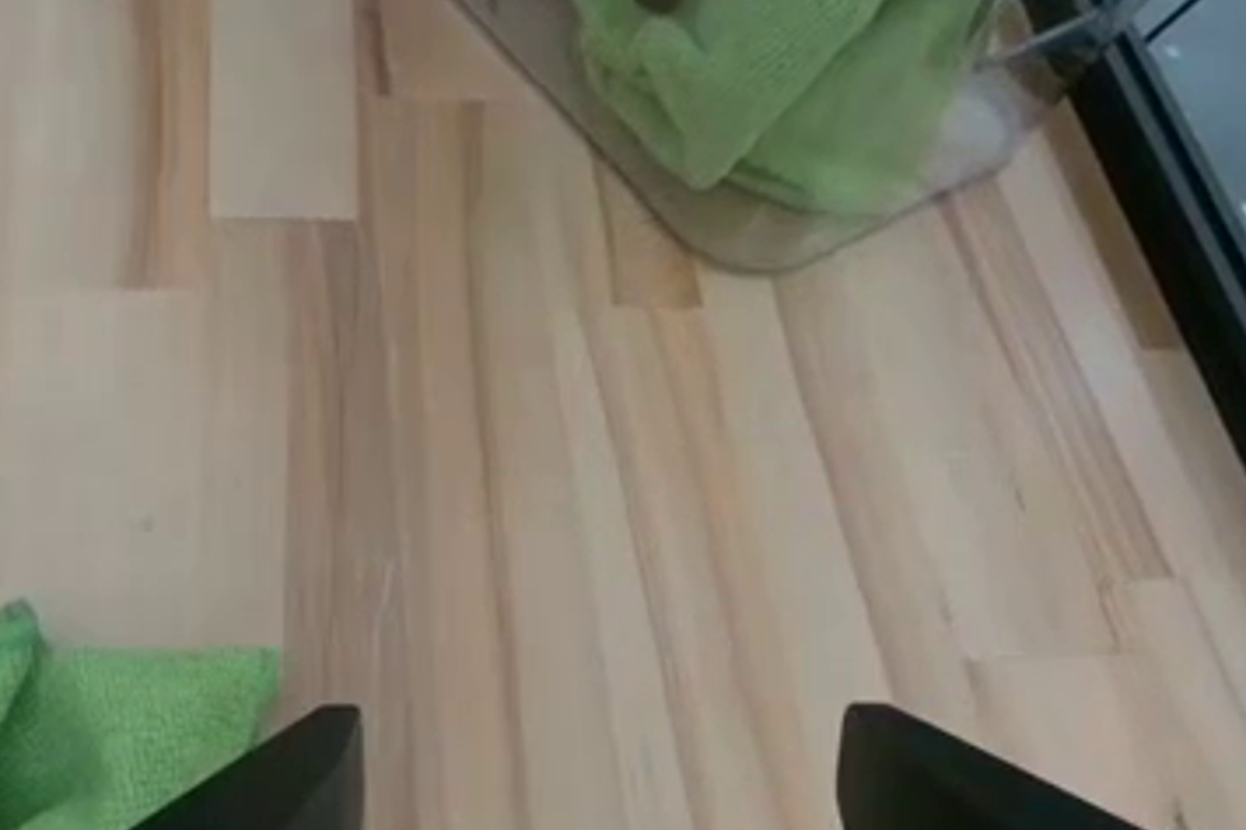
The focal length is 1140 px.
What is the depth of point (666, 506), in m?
0.293
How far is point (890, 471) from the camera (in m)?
0.310
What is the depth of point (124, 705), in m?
0.221
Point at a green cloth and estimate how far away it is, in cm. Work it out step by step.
Location: (782, 89)
Edge pixels: (586, 64), (967, 64)
Apparent size = 967 - 586 = 381 px
True size: about 11.3 cm
Depth = focal length * true size / apparent size = 1140 * 11.3 / 381 = 33.8 cm
